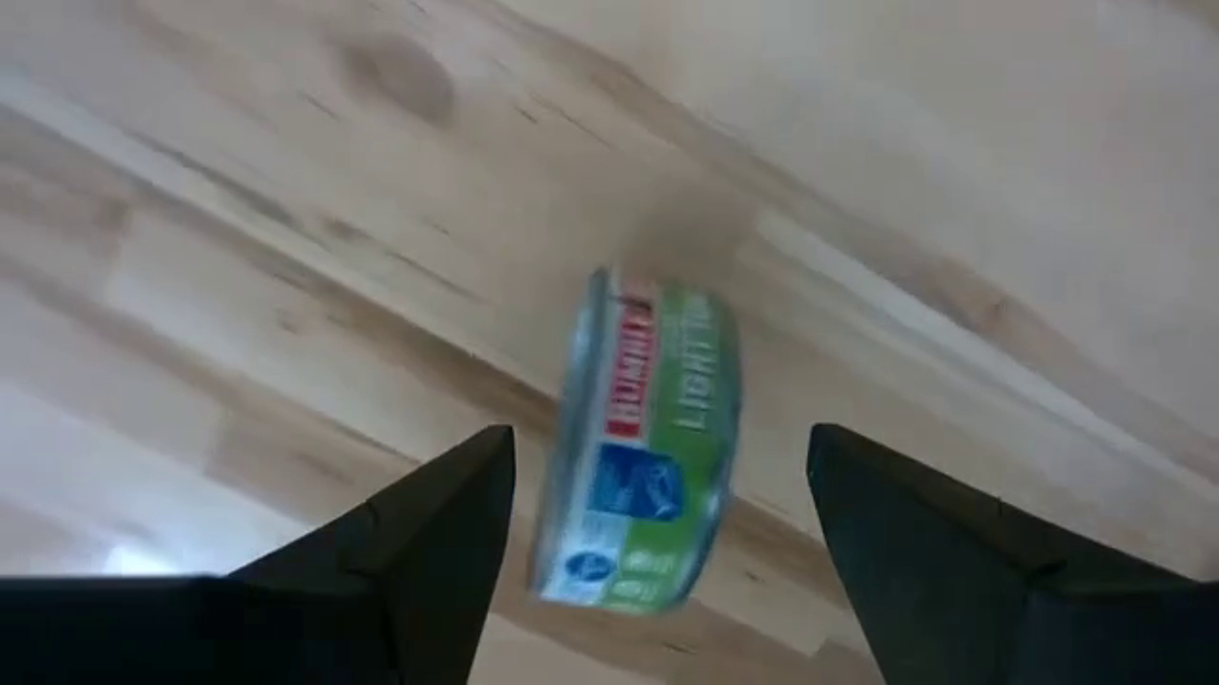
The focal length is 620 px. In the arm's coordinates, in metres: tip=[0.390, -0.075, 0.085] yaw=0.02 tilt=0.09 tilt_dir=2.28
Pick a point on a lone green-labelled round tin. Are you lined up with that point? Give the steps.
Lone green-labelled round tin: at (644, 451)
Going straight down, the gripper lands at: (668, 417)
Gap right in the image ≈ -0.004 m
Gap up in the image ≈ -0.006 m
Image right, in the arm's axes = (cos(yaw), sin(yaw)) = (cos(0.02), sin(0.02)) = (1.000, 0.020)
Image up, in the arm's axes = (-sin(yaw), cos(yaw)) = (-0.020, 1.000)
Move = gap right * image right + gap up * image up = -0.004 * (1.000, 0.020) + (-0.006) * (-0.020, 1.000) = (-0.004, -0.006) m
Goal = tip + move = (0.390, -0.075) + (-0.004, -0.006) = (0.386, -0.081) m
Distance to move = sqrt((-0.004)^2 + (-0.006)^2) = 0.007 m
Lined up (within 0.02 m)? 0.007 < 0.02, so yes
